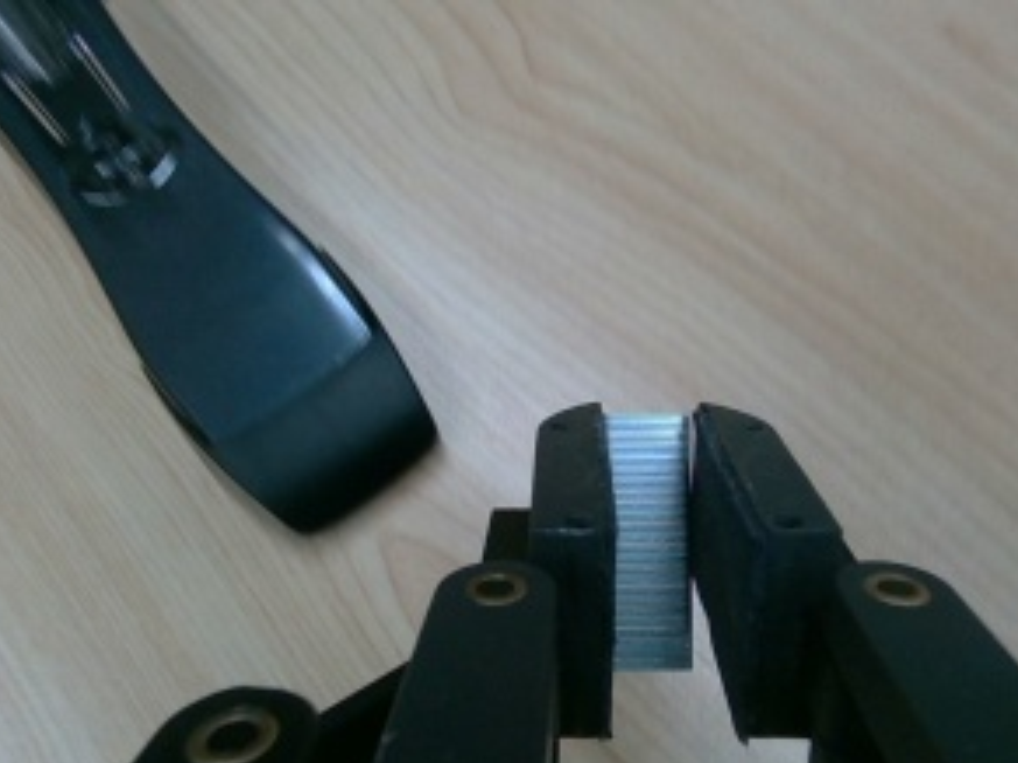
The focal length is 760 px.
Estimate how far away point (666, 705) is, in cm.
15.9
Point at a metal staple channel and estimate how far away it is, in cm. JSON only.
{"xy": [641, 435], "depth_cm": 10.7}
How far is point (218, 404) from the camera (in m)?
0.168
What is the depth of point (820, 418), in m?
0.184
